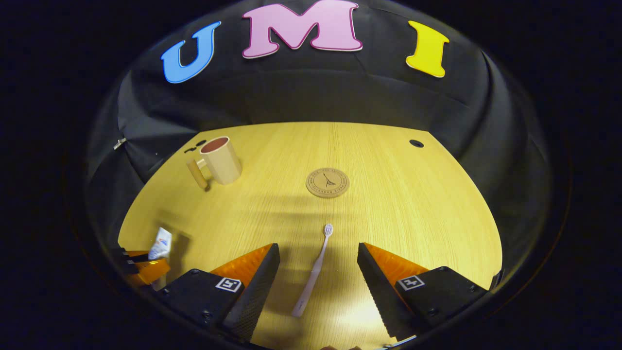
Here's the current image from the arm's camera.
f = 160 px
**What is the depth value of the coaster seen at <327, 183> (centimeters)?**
about 34.1 centimeters

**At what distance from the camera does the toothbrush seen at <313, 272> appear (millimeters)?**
about 192 millimeters

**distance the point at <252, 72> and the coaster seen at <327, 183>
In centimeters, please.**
about 47.3 centimeters

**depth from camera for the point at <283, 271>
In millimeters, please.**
about 198 millimeters

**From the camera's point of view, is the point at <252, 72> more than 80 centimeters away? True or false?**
false

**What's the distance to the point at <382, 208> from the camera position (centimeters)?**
about 27.7 centimeters

